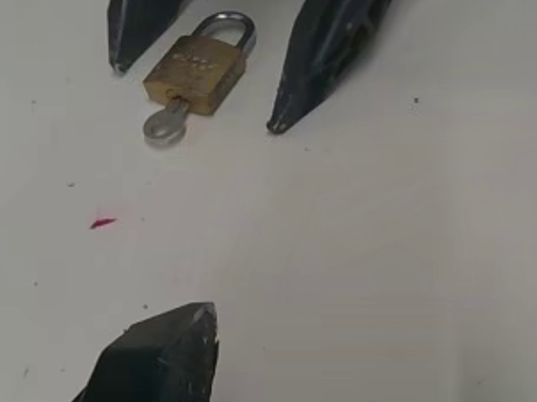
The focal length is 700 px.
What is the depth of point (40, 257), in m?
0.193
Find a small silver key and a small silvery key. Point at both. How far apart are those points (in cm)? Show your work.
Small silver key: at (166, 125), depth ≈ 21.4 cm
Small silvery key: at (201, 70), depth ≈ 21.5 cm
Offset in the image plane ≈ 2.0 cm
Depth offset = 21.5 - 21.4 = 0.1 cm
Distance = √(offset in the image plane² + depth offset²) = √(2.0² + 0.1²) = 2.0 cm
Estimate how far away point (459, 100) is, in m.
0.207
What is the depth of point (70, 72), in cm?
23.5
